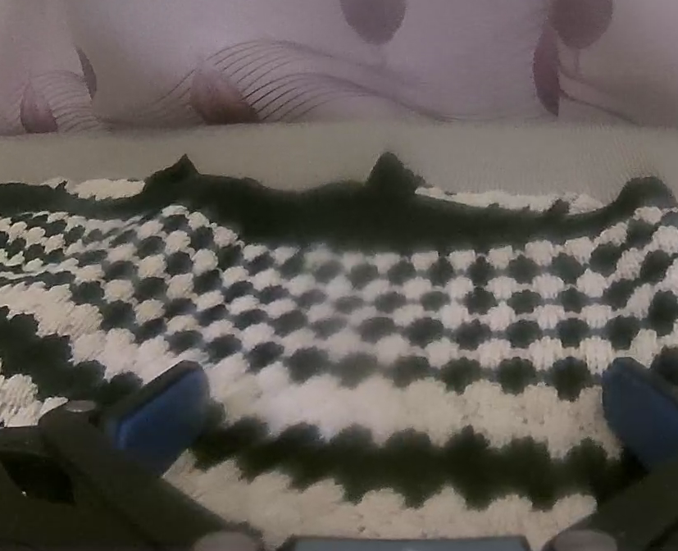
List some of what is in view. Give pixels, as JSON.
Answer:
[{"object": "garment", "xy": [373, 298]}]

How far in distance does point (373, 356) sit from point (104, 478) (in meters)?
0.12

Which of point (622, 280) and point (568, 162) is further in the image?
point (568, 162)

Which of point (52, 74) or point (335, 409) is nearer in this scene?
point (335, 409)

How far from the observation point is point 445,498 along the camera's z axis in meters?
0.14

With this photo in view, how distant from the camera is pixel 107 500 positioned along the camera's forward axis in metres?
0.07

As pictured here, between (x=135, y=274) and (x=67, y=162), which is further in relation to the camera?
(x=67, y=162)

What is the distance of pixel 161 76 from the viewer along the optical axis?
50.5cm

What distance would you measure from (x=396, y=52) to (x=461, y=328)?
0.32 metres

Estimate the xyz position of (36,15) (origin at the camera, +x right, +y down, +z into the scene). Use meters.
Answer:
(-0.314, -0.252, 0.530)

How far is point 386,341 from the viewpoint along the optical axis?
18.9cm

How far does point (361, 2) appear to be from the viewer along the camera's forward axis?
17.13 inches

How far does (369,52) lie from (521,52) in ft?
0.39

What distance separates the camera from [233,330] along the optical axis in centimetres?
20.4

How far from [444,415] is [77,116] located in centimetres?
54.5

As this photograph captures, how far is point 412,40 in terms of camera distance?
44.0cm

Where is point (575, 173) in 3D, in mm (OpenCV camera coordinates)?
(142, -61, 348)

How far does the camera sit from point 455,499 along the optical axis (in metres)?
0.14
